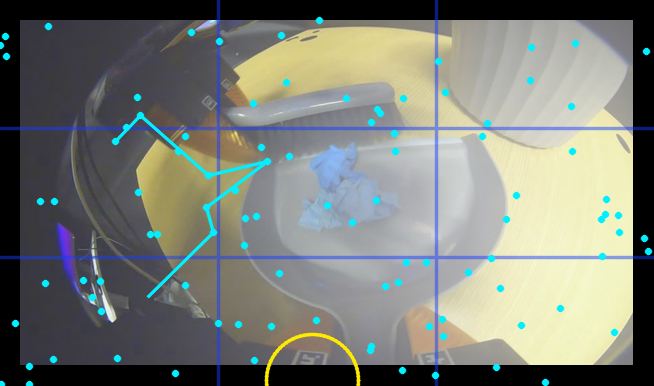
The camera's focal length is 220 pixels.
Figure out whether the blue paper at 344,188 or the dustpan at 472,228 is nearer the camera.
The dustpan.
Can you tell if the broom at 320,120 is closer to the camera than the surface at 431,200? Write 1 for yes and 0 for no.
0
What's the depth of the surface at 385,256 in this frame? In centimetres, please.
Depth: 13.6 cm.
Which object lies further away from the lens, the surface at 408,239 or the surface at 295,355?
That's the surface at 408,239.
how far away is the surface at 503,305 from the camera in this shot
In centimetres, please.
Roughly 8.8 cm from the viewpoint.
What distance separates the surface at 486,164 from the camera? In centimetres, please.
12.1 cm from the camera.
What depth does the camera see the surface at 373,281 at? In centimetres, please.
Depth: 13.0 cm.
